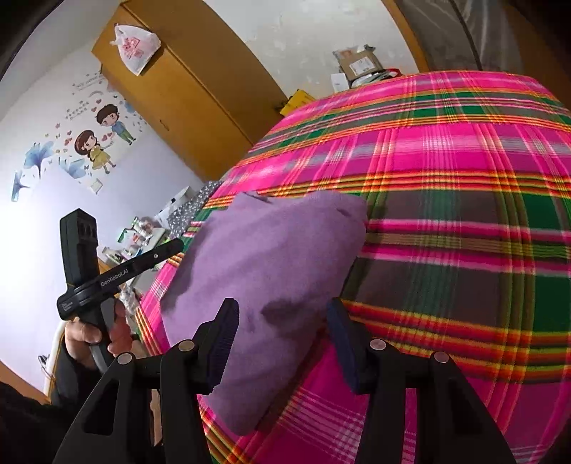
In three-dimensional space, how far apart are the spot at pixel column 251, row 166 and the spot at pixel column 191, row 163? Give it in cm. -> 123.2 cm
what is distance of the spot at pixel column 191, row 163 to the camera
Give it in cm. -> 142.7 cm
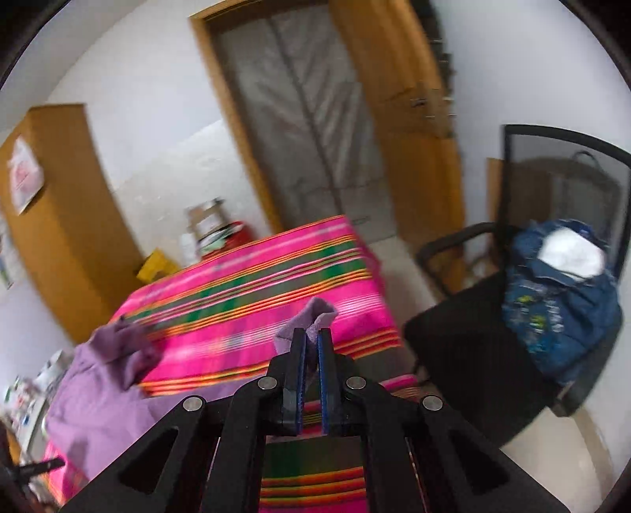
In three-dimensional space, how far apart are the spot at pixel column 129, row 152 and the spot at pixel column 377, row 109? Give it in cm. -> 150.5 cm
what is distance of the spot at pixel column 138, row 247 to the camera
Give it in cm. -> 139.1 cm
